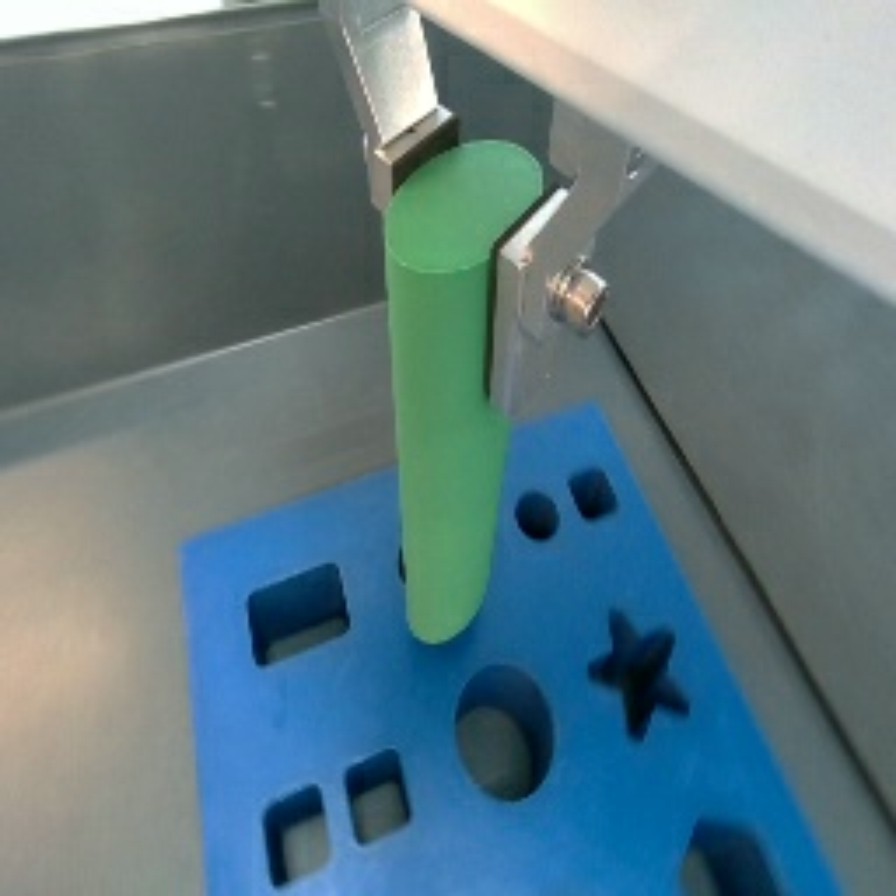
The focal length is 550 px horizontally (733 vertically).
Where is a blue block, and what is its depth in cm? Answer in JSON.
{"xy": [614, 806], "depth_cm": 22.0}
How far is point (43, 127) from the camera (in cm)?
28.6
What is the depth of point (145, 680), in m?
0.277
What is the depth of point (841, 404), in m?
0.301
